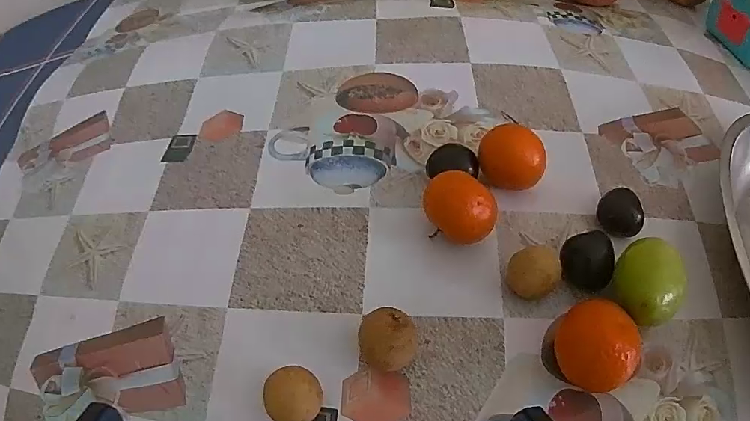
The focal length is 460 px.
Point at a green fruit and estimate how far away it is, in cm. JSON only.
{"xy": [650, 270], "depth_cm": 15.6}
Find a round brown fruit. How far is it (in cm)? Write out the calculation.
Position in the image: (388, 338)
Opposite edges: (388, 306), (388, 371)
Apparent size = 371 − 306 = 65 px
Real size ≈ 2.6 cm
Distance = focal length × real size / apparent size = 460 × 2.6 / 65 = 18.4 cm
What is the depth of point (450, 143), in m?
0.227
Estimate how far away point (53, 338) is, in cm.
23.5
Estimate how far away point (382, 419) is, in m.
0.186
